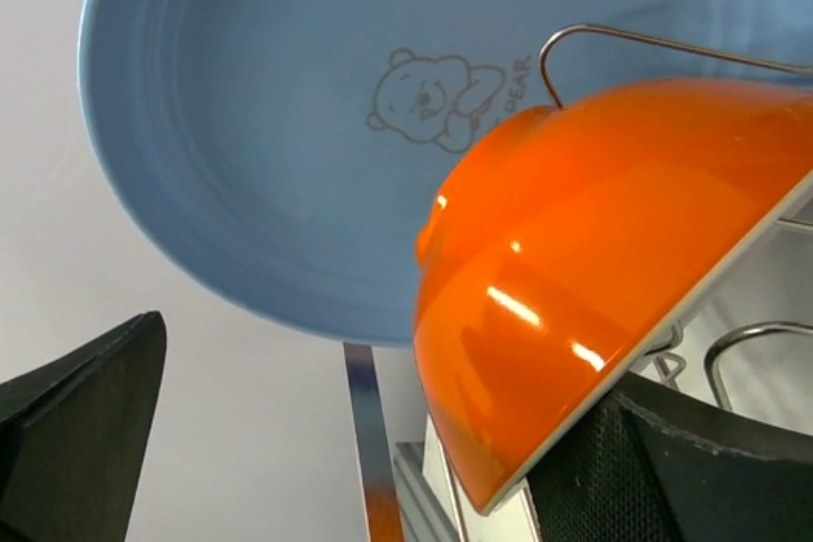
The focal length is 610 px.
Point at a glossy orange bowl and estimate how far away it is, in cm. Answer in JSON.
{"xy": [582, 229], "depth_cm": 10.3}
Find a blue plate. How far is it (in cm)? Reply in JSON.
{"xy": [307, 31], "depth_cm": 16.5}
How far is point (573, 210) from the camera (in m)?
0.106
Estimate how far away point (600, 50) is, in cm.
15.6
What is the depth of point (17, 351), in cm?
46.6
